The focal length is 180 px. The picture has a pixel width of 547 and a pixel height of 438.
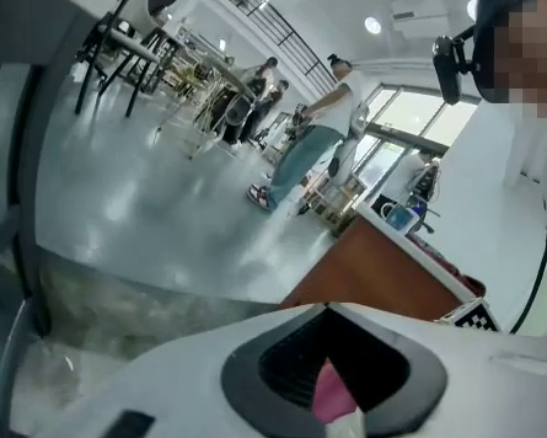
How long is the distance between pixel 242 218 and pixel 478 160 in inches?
143.70

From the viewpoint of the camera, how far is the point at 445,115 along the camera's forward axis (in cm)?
261.4

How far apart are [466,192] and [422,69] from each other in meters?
3.705

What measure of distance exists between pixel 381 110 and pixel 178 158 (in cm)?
539.2

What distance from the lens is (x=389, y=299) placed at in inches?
14.68

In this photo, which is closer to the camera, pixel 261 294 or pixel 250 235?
pixel 261 294

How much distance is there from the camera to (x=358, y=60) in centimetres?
469.3

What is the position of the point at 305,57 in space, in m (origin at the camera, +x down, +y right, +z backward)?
(-5.121, 0.700, -4.654)

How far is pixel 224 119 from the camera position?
269.4 centimetres

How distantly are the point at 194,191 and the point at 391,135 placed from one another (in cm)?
450.7

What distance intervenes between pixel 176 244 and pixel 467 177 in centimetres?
368.3

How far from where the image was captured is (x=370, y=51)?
13.813 feet

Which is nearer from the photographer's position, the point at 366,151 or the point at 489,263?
the point at 489,263

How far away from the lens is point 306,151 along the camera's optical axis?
1.355 meters

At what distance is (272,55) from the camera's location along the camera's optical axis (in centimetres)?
436.6

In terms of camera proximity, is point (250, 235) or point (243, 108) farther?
point (243, 108)

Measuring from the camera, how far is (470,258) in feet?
5.282

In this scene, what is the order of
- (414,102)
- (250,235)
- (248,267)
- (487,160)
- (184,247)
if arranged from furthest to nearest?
(414,102) → (487,160) → (250,235) → (248,267) → (184,247)

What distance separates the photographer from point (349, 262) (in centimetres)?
50.2

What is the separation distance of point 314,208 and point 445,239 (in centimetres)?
212.9

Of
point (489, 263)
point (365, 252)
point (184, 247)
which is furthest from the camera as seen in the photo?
point (489, 263)

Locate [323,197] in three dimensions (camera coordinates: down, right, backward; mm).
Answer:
(-331, 756, -2710)

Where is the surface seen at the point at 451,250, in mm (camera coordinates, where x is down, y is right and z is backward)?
(497, 2532, -1856)
